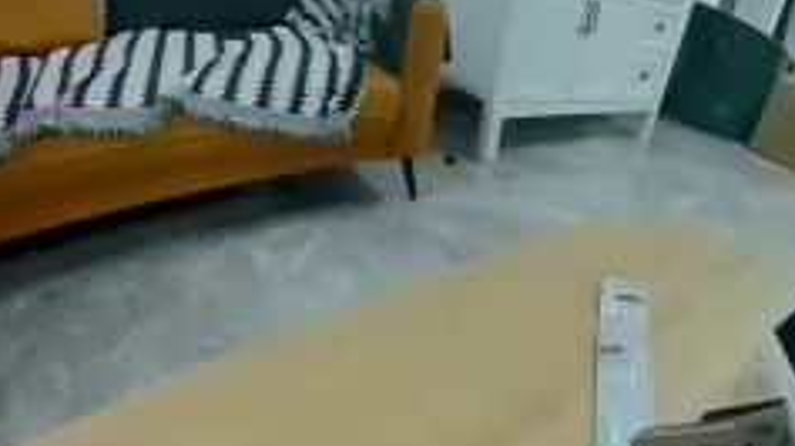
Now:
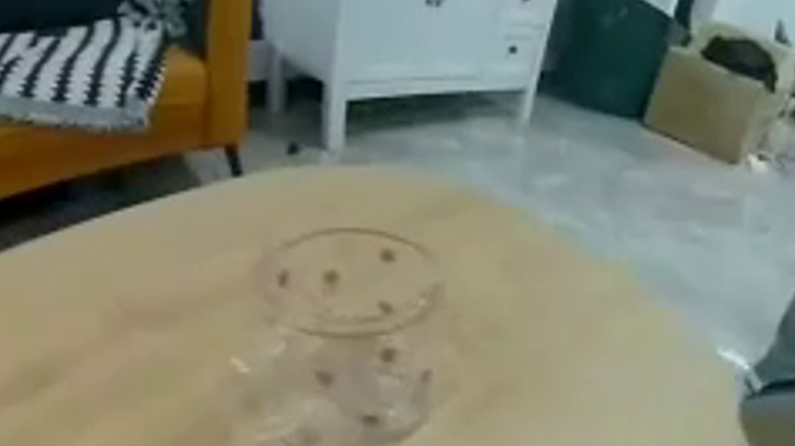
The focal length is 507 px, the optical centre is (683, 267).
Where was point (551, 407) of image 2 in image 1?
out of view
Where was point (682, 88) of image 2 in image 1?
[790, 115]
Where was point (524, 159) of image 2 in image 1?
[656, 181]
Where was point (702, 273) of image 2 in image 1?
out of view
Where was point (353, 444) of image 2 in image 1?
out of view
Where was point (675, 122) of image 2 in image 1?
[781, 147]
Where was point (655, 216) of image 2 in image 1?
[779, 241]
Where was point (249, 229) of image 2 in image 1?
[629, 272]
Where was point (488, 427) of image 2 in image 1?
out of view
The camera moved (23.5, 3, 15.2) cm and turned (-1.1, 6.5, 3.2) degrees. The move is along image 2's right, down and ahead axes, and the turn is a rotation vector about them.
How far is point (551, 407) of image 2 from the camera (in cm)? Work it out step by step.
Same point in image 1: out of view, so can't triangulate
Depth ≈ 30.5 cm
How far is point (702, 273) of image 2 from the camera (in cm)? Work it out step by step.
Same point in image 1: out of view, so can't triangulate
Depth ≈ 152.6 cm
